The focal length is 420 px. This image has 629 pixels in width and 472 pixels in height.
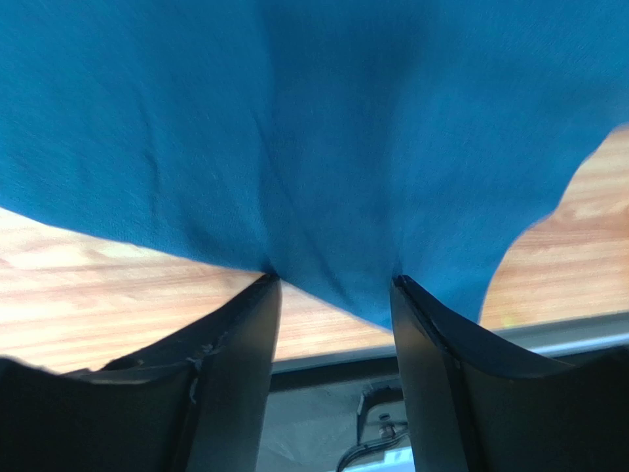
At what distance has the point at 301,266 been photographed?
0.15m

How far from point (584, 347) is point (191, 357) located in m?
0.24

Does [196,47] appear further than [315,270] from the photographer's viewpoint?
No

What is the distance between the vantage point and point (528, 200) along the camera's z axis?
143 millimetres

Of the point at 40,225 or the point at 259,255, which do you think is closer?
the point at 40,225

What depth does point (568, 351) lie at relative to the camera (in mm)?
231

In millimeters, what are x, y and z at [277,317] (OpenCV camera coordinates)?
(-13, 30, 155)

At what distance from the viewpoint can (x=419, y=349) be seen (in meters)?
0.10

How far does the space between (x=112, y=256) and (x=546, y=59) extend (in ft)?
0.45

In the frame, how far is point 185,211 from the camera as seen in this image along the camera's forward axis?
0.408ft

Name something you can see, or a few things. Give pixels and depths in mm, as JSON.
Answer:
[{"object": "metal rail", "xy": [599, 329], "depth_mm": 224}]

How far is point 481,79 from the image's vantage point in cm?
11.2

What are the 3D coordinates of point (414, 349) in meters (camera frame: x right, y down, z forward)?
(0.025, 0.028, 0.104)

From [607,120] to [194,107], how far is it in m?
0.12

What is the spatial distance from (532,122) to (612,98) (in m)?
0.02

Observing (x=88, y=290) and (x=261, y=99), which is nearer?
(x=261, y=99)

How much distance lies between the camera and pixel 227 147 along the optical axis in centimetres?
11.4

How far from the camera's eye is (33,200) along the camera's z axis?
11.3cm
